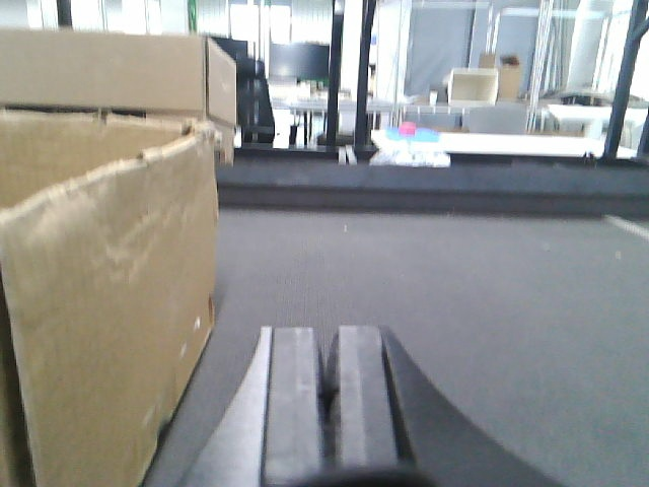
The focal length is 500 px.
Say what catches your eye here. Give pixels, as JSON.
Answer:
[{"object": "dark monitor", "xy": [296, 61]}, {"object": "long white bench", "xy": [507, 145]}]

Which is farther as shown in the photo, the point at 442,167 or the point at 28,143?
the point at 442,167

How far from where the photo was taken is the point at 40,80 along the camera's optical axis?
0.93m

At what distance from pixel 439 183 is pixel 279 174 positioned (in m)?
0.32

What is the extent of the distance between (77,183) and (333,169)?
785 mm

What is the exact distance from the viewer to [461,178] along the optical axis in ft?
3.32

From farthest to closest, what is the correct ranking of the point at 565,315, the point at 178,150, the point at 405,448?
the point at 565,315 → the point at 178,150 → the point at 405,448

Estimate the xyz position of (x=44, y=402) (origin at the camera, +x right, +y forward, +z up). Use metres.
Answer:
(-0.107, 0.194, -0.067)

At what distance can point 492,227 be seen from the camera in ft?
2.90

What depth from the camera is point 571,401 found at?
39.8 cm

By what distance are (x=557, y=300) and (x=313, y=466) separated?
0.58m

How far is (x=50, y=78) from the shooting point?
931mm

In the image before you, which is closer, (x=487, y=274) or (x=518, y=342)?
(x=518, y=342)

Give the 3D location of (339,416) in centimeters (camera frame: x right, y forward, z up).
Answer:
(0.3, 8.3, -3.1)

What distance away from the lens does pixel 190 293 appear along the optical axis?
402 millimetres

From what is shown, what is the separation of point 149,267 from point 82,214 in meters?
0.09

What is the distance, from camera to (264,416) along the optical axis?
0.08 m

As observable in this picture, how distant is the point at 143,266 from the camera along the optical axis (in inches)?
11.33
